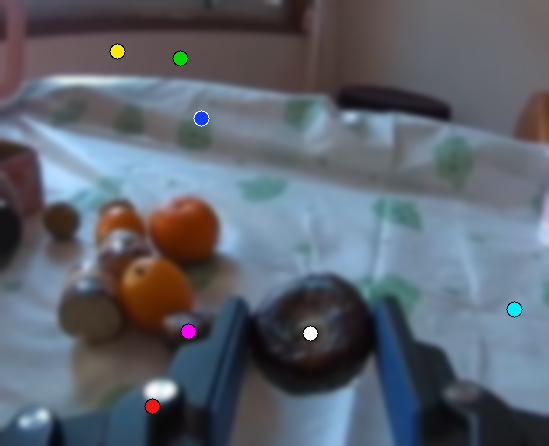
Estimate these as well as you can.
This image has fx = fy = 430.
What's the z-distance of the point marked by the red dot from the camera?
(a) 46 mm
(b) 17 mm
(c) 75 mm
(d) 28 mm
(c) 75 mm
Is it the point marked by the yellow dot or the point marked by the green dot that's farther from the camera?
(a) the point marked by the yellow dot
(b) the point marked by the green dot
(b) the point marked by the green dot
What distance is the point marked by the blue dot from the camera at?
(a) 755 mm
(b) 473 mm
(b) 473 mm
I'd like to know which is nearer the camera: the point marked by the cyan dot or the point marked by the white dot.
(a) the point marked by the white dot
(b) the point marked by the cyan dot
(a) the point marked by the white dot
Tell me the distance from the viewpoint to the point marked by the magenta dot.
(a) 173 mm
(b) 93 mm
(a) 173 mm
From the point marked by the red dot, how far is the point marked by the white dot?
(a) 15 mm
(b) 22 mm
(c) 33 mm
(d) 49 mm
(d) 49 mm
